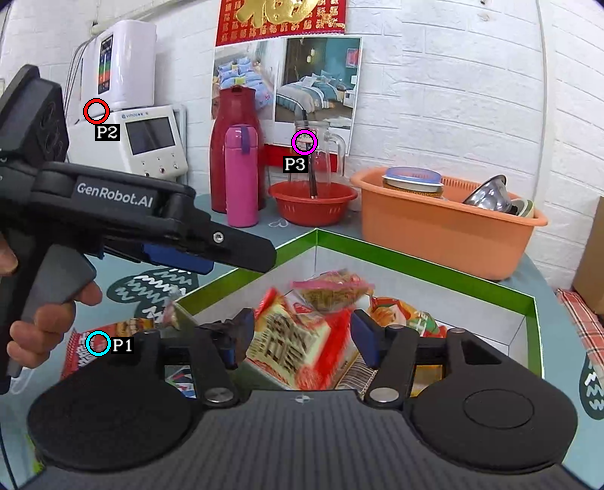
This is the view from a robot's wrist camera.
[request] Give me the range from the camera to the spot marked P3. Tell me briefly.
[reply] I'd say 538 mm.
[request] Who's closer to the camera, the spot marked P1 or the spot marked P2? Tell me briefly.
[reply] It's the spot marked P1.
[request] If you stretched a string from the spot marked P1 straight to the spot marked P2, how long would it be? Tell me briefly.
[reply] Estimated: 742 mm.
